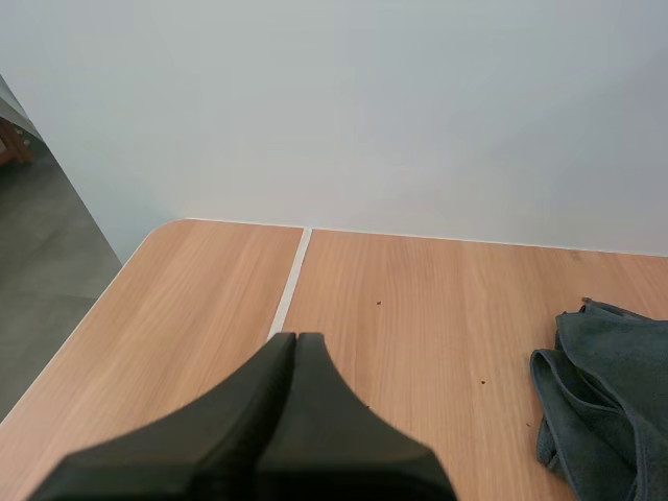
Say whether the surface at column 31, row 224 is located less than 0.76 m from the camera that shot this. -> no
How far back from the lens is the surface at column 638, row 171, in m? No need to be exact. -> 0.41 m
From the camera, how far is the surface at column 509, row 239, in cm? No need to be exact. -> 50 cm
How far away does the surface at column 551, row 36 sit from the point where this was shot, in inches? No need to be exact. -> 13 in
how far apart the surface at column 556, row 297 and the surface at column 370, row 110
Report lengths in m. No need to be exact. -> 0.29 m
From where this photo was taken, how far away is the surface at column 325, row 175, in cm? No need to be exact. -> 48 cm
